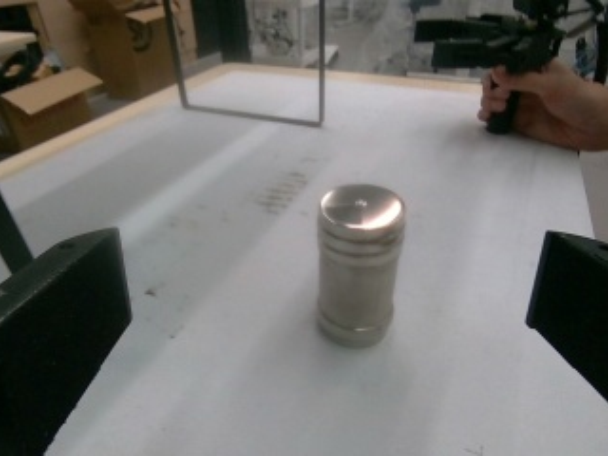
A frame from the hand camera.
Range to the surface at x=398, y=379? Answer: The camera is 8.3 inches from the surface at x=398, y=379.
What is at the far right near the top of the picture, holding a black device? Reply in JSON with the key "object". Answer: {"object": "a person's hand"}
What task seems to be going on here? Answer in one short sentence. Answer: A gripper seems to be reaching toward a metal container on a table to pick it up.
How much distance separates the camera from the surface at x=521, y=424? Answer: It's 7.5 inches away.
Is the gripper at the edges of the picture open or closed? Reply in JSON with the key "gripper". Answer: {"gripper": "open"}
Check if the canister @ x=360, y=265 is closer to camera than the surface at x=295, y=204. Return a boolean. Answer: True
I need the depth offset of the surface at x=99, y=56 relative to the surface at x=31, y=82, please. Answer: 20.6 inches.
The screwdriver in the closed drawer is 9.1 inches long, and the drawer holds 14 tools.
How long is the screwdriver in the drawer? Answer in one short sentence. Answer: The screwdriver is 9.1 inches long.
